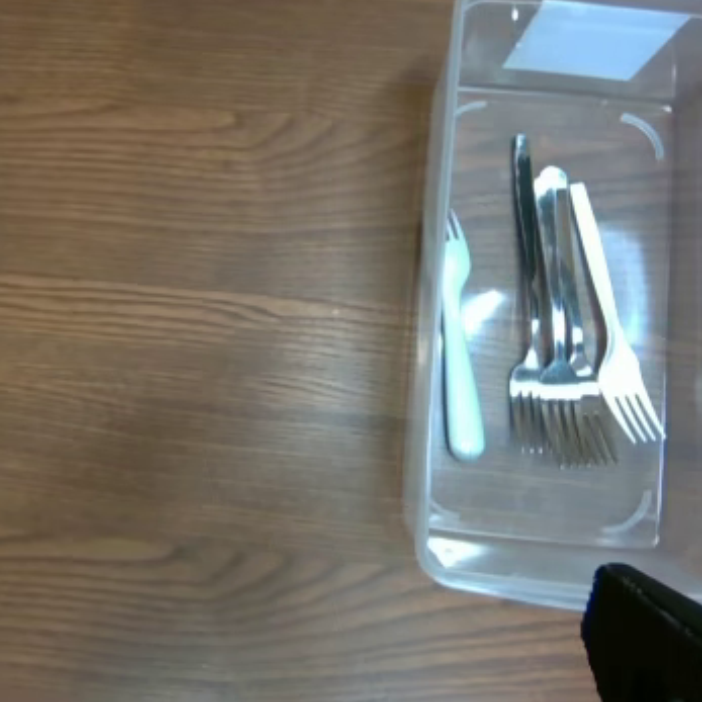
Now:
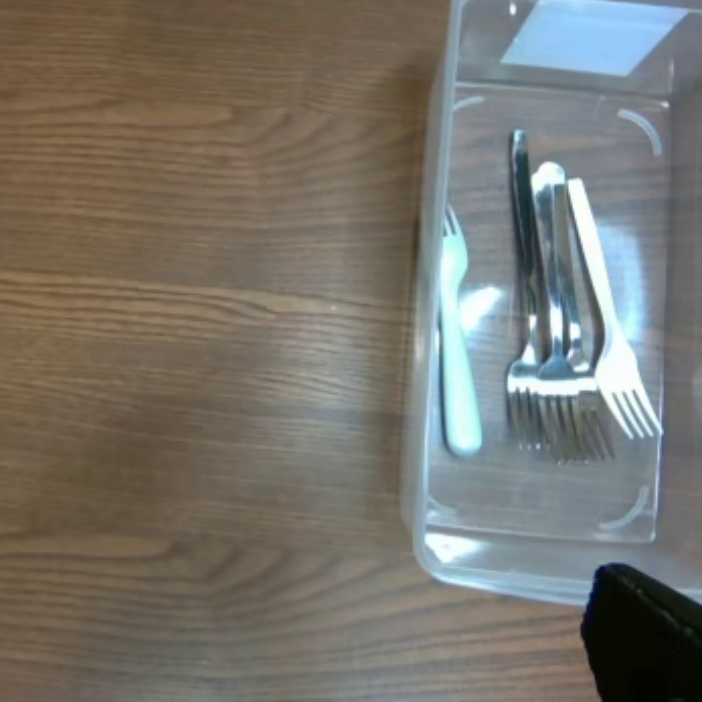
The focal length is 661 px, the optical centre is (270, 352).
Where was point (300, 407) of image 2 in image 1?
[303, 411]
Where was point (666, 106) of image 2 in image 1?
[669, 110]
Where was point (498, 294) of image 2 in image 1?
[501, 298]
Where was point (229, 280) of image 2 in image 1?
[232, 284]
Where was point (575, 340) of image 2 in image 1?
[578, 345]
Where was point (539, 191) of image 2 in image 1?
[541, 195]
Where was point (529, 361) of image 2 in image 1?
[531, 365]
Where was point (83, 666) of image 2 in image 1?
[86, 670]
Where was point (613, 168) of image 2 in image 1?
[616, 173]
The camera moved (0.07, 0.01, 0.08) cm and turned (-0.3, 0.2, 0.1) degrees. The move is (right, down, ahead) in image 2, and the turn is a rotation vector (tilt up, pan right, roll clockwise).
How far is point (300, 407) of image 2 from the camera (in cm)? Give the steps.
Same point in image 1: (303, 411)
Lens distortion: small
Corrected for the turn = (303, 411) rotated by (0.3, -0.2, -0.1) degrees = (301, 407)
Disparity in x = 301 − 300 = 1 px, too small to triangulate
Depth ≈ 41.6 cm
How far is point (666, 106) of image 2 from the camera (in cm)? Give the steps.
Same point in image 1: (669, 110)
Lens distortion: small
Corrected for the turn = (669, 110) rotated by (0.3, -0.2, -0.1) degrees = (666, 106)
Disparity in x = 666 − 666 = 0 px, too small to triangulate
Depth ≈ 42.9 cm
